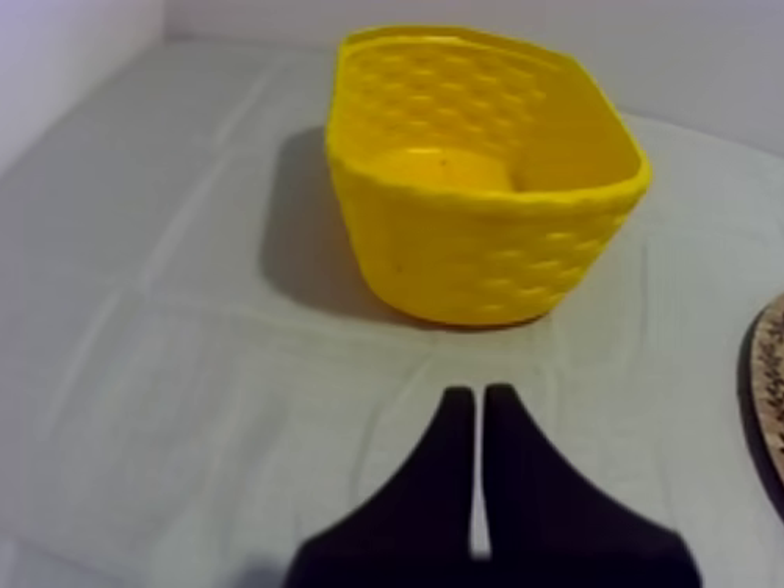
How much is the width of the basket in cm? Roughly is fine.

Probably around 18 cm.

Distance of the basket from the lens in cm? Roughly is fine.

Maybe 31 cm.

